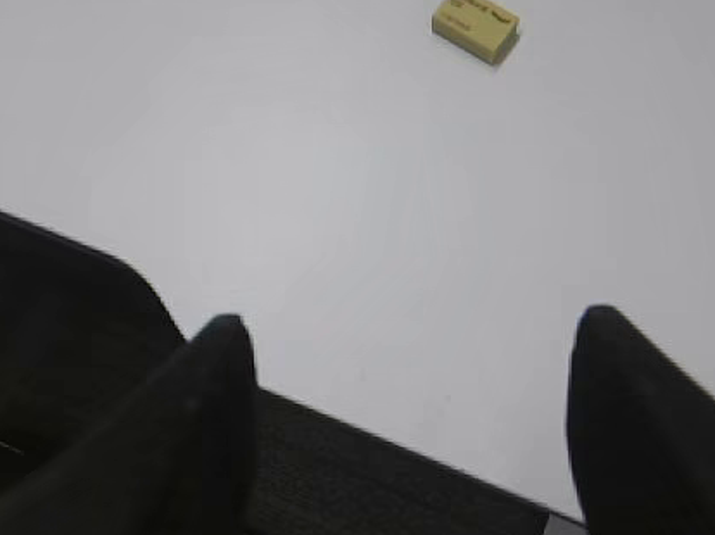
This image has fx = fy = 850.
Question: Exercise: find the lateral displacement from the fingertips to the eraser. Give it in cm. Digits only. Use signs: + is left.
Answer: -3.0

Question: Teleop check — nudging the hand 40 cm forward, would it still be short of the eraser?
Answer: no

